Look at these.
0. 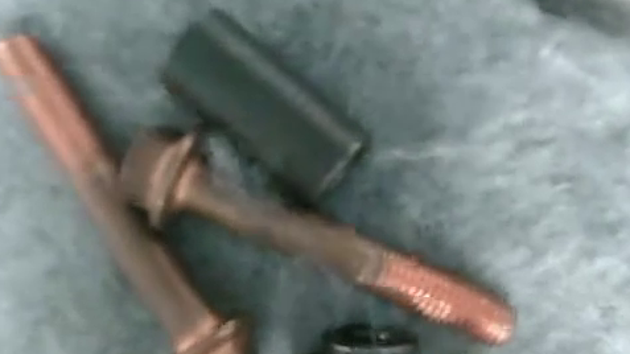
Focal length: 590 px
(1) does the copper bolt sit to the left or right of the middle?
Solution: left
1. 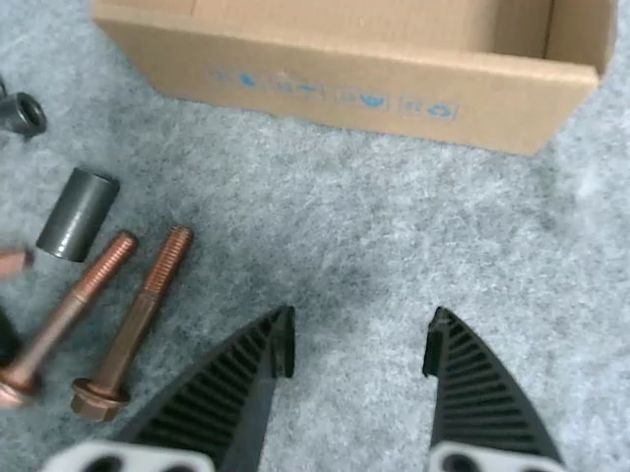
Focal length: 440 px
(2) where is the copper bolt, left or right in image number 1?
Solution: left
